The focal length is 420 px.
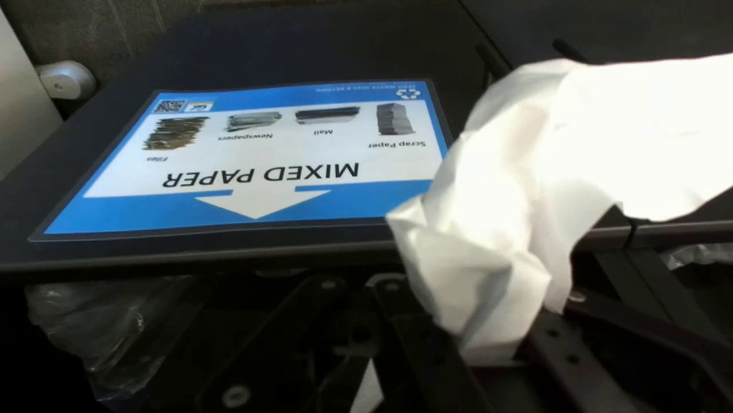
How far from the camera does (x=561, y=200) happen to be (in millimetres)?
115

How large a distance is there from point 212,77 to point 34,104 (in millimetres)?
620

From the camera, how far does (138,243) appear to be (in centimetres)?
26.9

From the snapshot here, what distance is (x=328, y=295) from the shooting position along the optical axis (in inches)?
4.78

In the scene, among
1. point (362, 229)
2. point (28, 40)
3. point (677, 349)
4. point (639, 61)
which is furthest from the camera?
point (28, 40)

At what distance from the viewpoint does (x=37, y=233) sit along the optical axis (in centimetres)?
28.2

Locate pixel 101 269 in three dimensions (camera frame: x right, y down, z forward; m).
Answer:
(-0.168, 0.038, 0.265)

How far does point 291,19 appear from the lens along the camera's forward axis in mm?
670

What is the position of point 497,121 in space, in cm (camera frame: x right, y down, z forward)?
(3.4, -2.3, 11.1)

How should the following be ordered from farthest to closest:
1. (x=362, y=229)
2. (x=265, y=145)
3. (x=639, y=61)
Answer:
(x=639, y=61) > (x=265, y=145) > (x=362, y=229)

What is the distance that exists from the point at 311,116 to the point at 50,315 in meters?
0.26

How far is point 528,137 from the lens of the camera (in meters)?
0.11

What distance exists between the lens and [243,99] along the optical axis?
0.43 meters

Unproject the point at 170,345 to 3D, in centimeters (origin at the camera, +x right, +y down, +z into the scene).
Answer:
(-20.2, 13.9, 42.8)

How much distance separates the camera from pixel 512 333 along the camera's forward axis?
10.8 centimetres

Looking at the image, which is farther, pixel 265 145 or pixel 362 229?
pixel 265 145

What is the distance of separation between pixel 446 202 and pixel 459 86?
1.175 ft

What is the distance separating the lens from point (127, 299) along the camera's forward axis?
1.226 ft

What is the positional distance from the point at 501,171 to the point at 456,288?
0.109 feet

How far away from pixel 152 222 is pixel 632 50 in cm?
53.7

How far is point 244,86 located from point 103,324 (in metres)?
0.27

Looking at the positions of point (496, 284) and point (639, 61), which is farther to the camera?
point (639, 61)

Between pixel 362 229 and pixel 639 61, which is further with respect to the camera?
pixel 639 61
